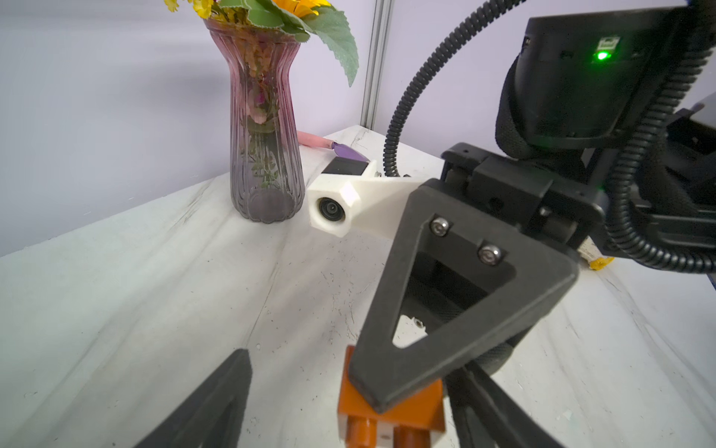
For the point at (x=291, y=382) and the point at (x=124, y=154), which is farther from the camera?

the point at (x=124, y=154)

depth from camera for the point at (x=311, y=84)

53.6 centimeters

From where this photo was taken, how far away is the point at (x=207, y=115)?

39.4 centimeters

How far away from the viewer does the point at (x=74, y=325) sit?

22.5 centimeters

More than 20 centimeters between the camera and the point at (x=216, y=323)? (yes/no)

yes

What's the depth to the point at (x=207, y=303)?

25.6 centimeters

